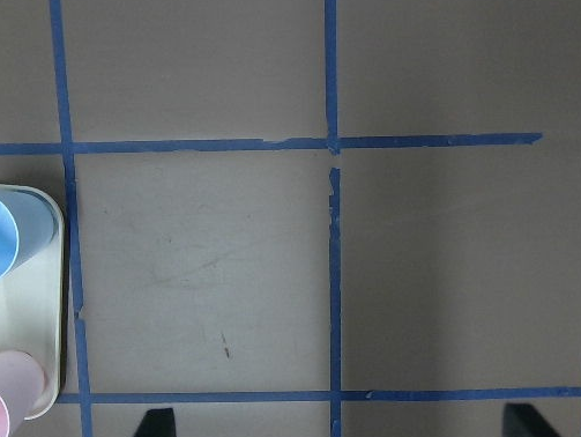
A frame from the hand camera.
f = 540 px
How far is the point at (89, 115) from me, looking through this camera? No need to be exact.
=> About 0.48 m.
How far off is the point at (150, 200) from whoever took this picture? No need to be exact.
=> About 0.49 m.
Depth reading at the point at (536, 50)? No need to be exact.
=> About 0.46 m.
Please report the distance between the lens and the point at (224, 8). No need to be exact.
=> About 0.46 m.
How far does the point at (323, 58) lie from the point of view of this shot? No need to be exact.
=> About 0.47 m.
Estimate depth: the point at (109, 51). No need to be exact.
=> About 0.47 m.
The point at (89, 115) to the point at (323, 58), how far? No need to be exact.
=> About 0.21 m.
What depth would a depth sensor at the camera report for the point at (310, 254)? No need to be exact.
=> About 0.50 m.
